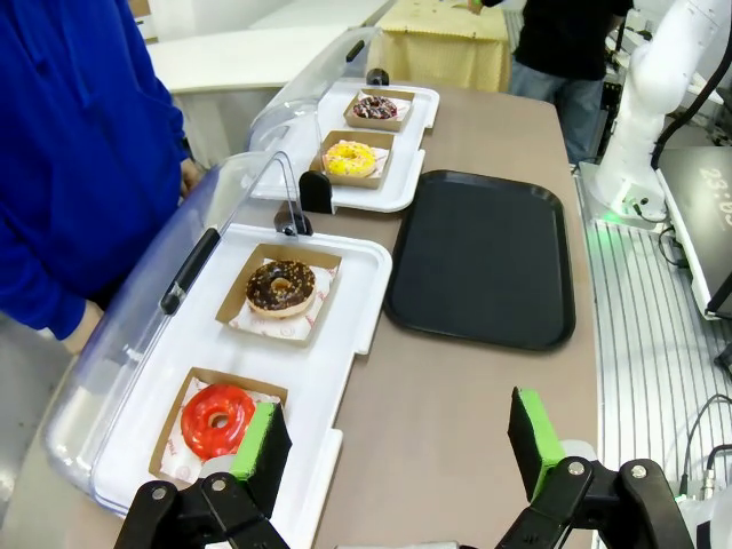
* **larger camera distance pixel (69, 428) or pixel (702, 127):** Pixel (702, 127).
* **pixel (81, 80) z-depth:** 43 centimetres.
* **deeper of pixel (570, 504) and pixel (471, 204):** Pixel (471, 204).
* **pixel (90, 260) distance from lens:** 55 centimetres.
* **measured depth of pixel (260, 295):** 53 centimetres.
* **3D dist pixel (81, 80) to pixel (570, 504):** 65 centimetres.
